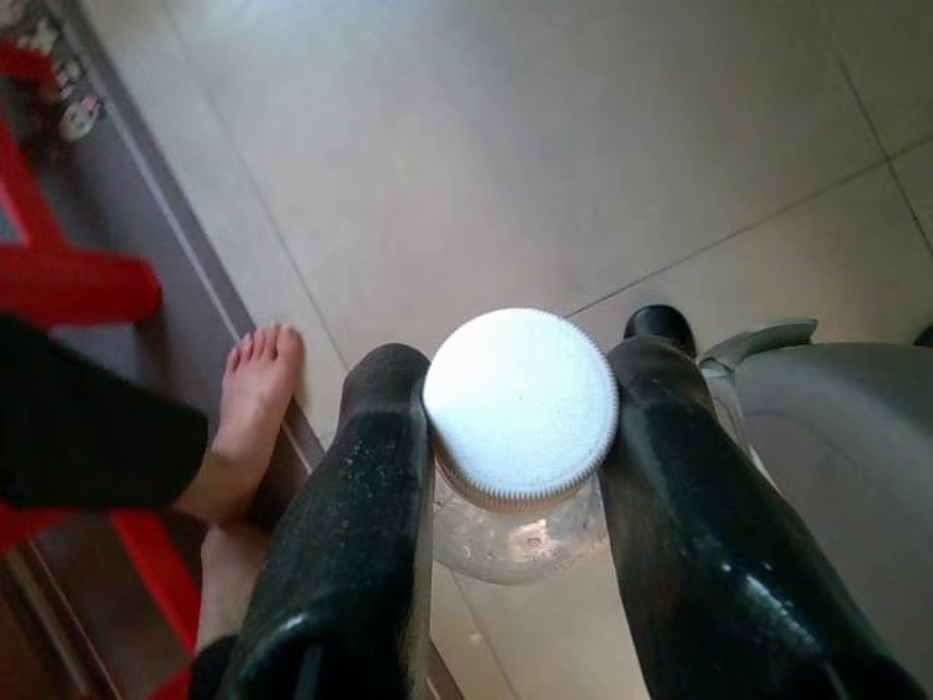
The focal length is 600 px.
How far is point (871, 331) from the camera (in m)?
0.580
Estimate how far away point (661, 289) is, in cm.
61.2
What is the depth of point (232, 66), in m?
0.693
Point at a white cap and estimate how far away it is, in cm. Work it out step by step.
Location: (519, 387)
Edges: (496, 311), (550, 504)
Apparent span = sqrt((550 - 496)^2 + (504 - 311)^2) = 200 px
True span ≈ 2.9 cm
Depth = focal length * true span / apparent span = 600 * 2.9 / 200 = 8.7 cm
